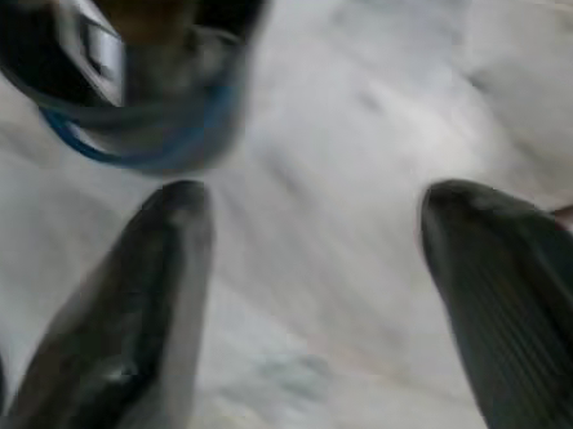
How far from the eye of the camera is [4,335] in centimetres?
67.5

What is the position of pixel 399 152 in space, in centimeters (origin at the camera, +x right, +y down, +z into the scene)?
(15.7, -8.9, 75.6)

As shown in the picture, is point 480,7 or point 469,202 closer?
point 469,202

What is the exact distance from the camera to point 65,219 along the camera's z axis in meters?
0.725

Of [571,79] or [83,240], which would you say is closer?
[83,240]

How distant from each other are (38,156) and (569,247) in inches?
31.35

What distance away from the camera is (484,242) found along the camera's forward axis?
79mm

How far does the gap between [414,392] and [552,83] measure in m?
0.513

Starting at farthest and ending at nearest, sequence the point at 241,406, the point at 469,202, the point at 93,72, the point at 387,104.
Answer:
the point at 387,104, the point at 241,406, the point at 93,72, the point at 469,202

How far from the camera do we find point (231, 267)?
703mm

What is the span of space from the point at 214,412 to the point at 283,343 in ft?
0.392

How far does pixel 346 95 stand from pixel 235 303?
33.6 centimetres

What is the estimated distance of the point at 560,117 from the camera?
32.59 inches

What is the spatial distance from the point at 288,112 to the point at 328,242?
19.5 cm

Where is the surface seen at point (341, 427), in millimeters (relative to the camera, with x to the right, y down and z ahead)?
(65, 260, 669)

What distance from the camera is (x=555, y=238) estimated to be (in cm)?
7.1

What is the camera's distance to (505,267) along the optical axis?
74mm

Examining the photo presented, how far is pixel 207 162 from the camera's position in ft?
2.403

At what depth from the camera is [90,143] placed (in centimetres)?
55.3

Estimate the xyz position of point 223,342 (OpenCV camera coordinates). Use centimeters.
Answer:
(-8.3, 16.3, 68.0)

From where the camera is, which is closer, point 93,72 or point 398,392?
point 93,72

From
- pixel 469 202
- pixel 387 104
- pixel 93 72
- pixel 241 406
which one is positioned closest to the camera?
pixel 469 202

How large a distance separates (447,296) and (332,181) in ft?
2.096
